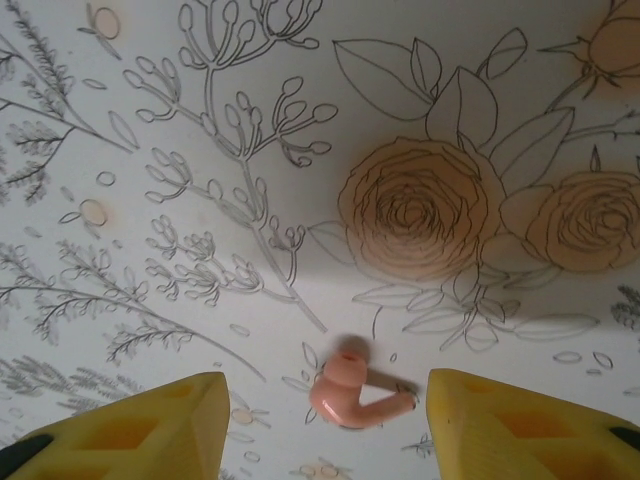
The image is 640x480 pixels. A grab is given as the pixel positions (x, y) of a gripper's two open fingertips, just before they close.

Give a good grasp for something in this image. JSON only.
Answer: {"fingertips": [[347, 437], [362, 308]]}

